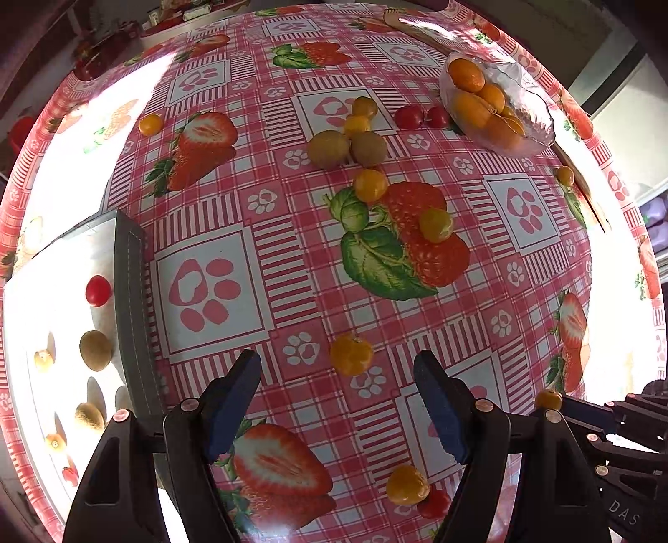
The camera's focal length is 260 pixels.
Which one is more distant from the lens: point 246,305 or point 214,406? Point 246,305
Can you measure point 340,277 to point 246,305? Approx. 5.6 cm
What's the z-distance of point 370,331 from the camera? Approx. 14.1 cm
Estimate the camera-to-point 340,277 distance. Approx. 14.7 cm
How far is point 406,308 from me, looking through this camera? Approx. 14.5 cm
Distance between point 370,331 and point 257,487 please Approx. 11.9 cm
